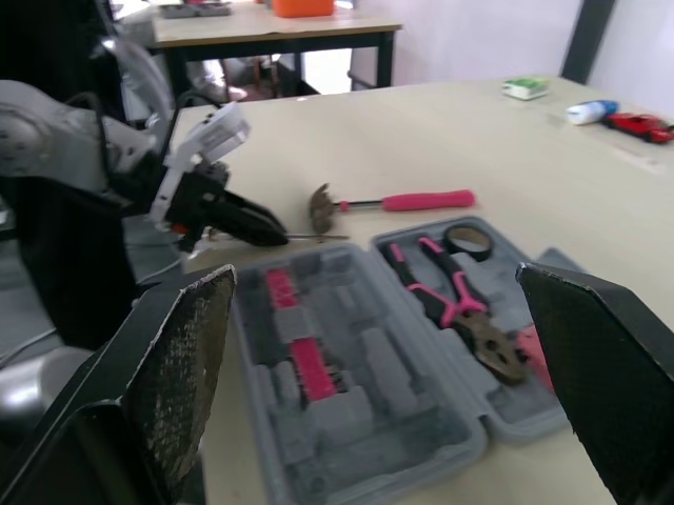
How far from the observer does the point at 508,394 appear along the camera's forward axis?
25.0 cm

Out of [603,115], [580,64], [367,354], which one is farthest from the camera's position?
[580,64]

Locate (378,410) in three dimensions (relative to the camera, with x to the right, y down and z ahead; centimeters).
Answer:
(2.4, 9.7, 24.5)

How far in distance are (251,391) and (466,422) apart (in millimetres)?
127

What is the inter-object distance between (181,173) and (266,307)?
0.127m

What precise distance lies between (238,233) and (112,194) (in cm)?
10.7

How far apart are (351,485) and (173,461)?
0.569ft

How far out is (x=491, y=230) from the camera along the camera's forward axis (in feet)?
1.238

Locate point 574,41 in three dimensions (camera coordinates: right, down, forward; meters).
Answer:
(0.482, -0.421, 0.829)

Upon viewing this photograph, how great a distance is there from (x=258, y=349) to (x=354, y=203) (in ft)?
0.690

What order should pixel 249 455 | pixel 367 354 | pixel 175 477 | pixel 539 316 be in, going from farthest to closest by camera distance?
1. pixel 367 354
2. pixel 249 455
3. pixel 539 316
4. pixel 175 477

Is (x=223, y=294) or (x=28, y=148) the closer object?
(x=223, y=294)

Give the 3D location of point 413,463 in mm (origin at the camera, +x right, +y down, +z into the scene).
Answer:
(41, 116, 220)

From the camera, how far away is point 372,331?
0.944 ft

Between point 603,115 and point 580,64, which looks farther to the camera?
point 580,64

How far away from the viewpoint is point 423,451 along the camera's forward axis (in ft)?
0.736

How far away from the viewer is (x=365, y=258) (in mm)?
344

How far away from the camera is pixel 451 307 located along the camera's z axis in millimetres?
295

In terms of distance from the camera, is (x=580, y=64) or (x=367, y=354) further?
(x=580, y=64)

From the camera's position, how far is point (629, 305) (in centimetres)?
6.9

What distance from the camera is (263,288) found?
0.329 meters

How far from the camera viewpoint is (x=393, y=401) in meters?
0.247

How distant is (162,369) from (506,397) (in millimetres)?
238
